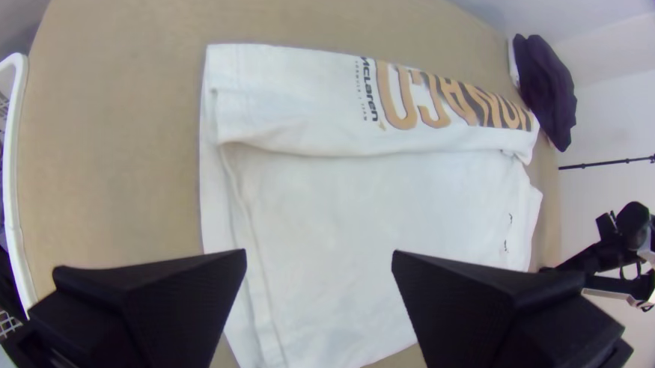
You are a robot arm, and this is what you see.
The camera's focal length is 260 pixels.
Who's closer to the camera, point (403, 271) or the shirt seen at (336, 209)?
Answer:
Point (403, 271).
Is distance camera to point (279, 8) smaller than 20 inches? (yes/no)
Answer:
Yes.
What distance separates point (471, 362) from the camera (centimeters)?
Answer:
5.1 centimeters.
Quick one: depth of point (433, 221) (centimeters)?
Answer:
31.1 centimeters.
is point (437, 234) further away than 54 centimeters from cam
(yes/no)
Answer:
No.
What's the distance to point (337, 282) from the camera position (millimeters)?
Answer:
252 millimeters.
